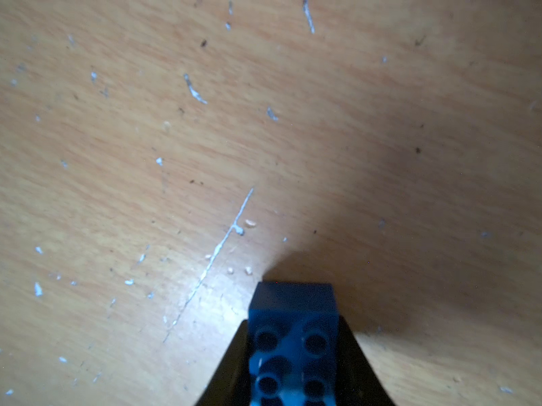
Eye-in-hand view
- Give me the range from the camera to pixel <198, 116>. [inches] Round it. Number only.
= 4
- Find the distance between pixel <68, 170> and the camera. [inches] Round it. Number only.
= 4
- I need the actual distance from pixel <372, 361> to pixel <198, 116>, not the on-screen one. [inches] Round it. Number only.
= 5
